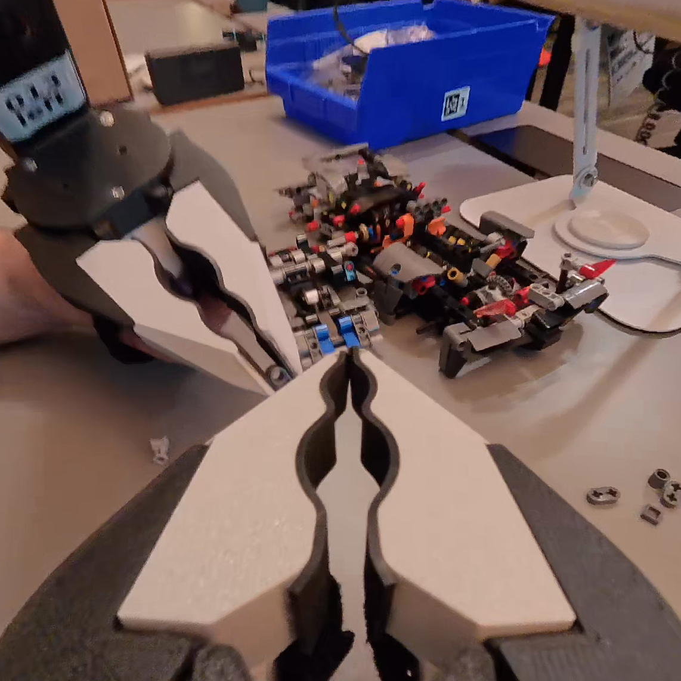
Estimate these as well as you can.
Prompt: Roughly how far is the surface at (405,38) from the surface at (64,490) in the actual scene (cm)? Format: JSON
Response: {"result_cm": 70.9}

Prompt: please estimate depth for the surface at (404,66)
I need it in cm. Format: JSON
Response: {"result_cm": 54.8}

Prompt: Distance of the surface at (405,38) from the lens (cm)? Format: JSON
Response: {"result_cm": 70.9}

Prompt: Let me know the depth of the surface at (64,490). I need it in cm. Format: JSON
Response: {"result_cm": 24.0}

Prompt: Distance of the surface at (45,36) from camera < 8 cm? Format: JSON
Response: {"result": false}

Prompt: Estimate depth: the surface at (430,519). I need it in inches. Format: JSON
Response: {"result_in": 3.0}

